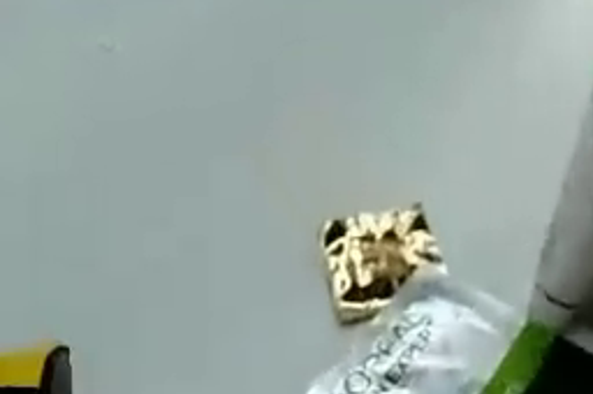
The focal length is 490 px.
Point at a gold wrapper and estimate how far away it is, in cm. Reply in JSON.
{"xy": [376, 246], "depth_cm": 26.4}
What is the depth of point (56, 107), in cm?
39.3
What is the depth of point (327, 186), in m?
0.306
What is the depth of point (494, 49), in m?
0.429
